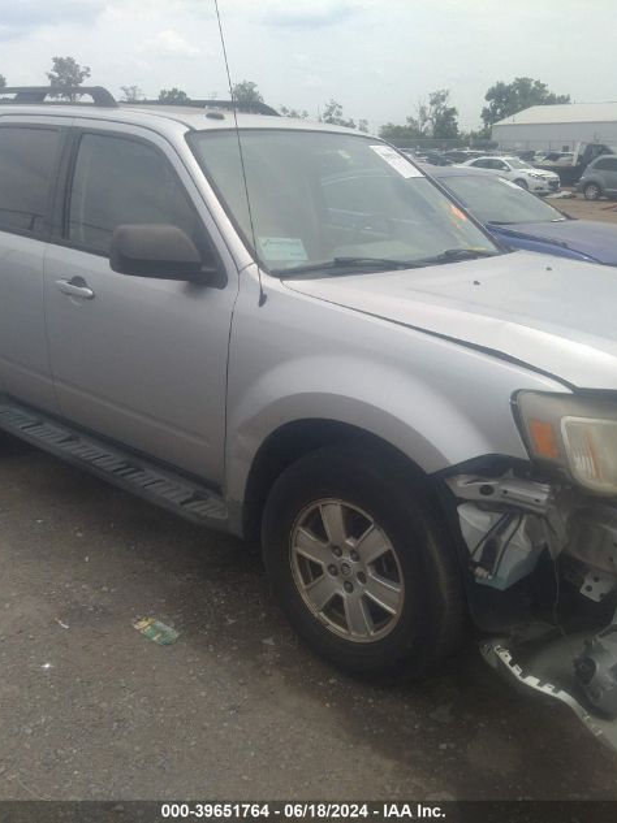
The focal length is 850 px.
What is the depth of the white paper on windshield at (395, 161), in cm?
426.2
